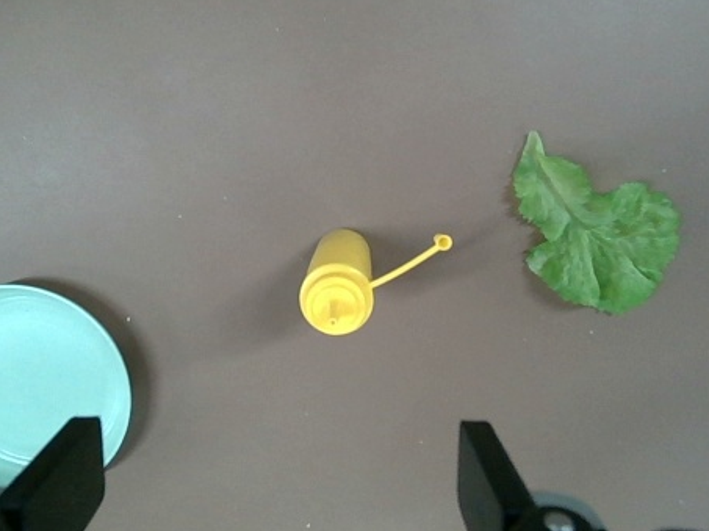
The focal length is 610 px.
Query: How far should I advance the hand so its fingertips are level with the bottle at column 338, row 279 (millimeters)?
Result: Around 217 millimeters.
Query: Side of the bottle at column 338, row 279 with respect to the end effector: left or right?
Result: Right.
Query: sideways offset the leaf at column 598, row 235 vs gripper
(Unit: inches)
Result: 9.5 inches right.
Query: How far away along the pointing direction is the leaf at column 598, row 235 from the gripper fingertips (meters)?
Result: Around 0.341 meters.
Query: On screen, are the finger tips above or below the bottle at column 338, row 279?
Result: Below.
